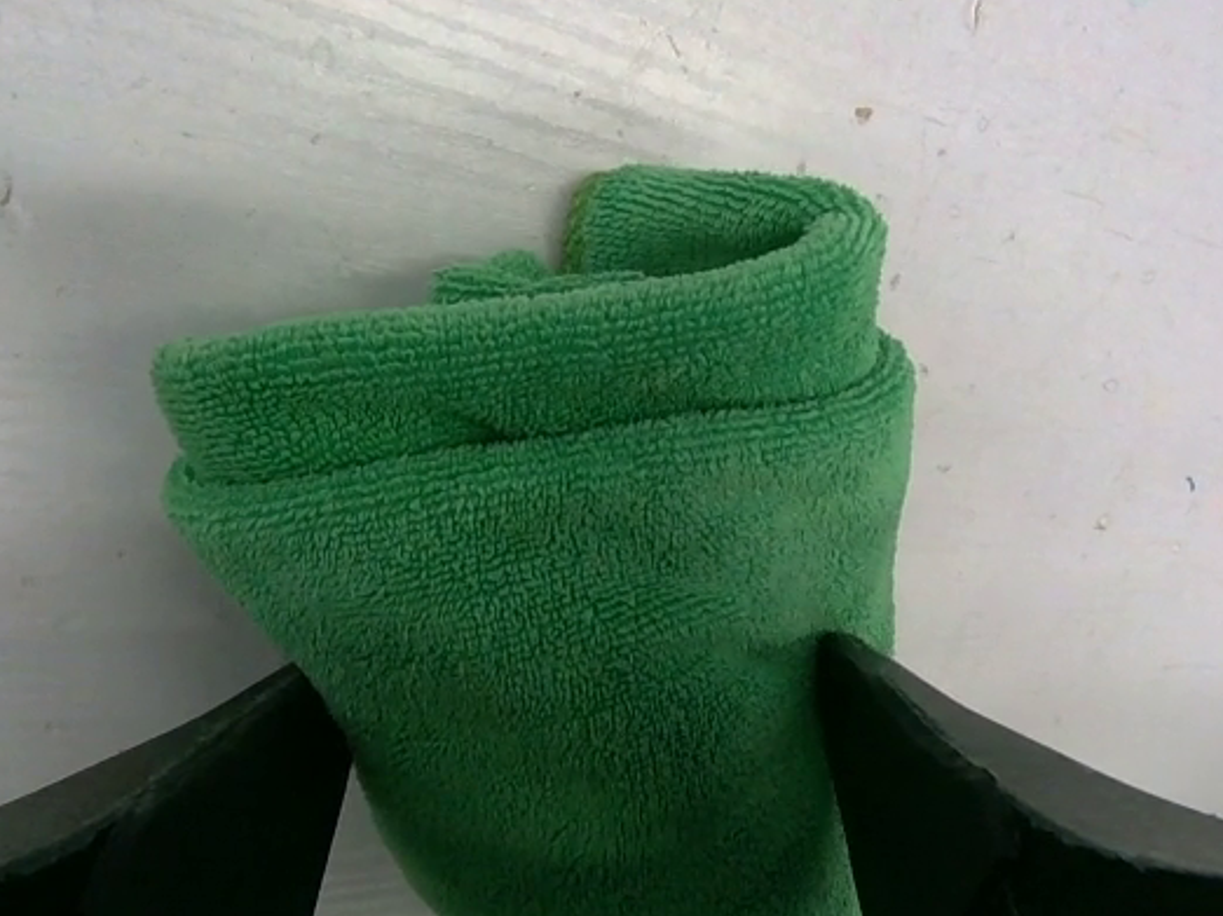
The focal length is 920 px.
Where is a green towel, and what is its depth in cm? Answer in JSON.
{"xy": [551, 518], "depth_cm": 10.7}
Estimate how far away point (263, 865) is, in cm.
10.7
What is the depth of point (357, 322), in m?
0.102
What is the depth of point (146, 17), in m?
0.116
